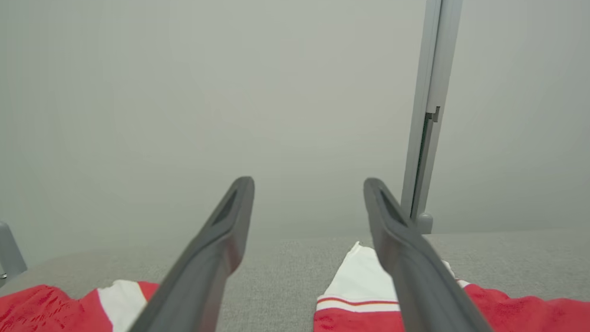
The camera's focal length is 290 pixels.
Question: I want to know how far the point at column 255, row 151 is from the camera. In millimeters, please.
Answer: 651

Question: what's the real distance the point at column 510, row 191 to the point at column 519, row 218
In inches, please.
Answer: 4

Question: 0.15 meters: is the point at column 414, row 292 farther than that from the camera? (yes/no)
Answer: No

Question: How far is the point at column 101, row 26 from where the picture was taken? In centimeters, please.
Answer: 57

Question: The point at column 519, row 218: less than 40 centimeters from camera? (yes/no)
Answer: No

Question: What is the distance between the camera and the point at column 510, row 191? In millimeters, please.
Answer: 670

